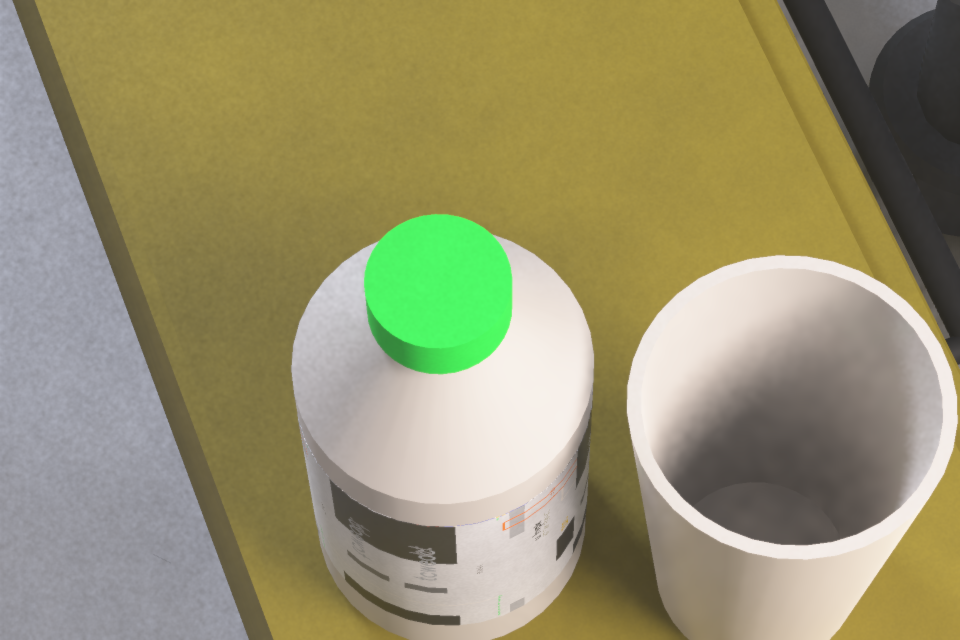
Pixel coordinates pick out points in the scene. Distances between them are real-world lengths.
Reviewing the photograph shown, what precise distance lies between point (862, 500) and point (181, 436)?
0.23 meters

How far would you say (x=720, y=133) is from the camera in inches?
30.19

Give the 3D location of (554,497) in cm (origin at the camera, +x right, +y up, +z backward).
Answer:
(1.6, -3.9, -65.1)

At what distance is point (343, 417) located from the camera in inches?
24.59

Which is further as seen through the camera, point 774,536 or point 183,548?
point 183,548

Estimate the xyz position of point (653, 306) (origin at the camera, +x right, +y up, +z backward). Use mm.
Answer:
(43, 3, -747)

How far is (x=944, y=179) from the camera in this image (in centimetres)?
90.6

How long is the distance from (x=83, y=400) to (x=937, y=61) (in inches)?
10.97

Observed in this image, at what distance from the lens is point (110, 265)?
0.93 m

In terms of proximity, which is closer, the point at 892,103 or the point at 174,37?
the point at 174,37

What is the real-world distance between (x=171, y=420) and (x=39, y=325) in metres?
0.07

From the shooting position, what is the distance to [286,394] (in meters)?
0.74

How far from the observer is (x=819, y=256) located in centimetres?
75.2

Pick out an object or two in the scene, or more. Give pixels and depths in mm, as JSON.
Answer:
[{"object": "bottle", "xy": [446, 429], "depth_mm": 616}]

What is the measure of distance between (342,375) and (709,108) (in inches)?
7.24

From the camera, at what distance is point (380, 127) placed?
0.77 m

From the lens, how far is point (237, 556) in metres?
0.75

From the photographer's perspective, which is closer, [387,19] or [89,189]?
[387,19]
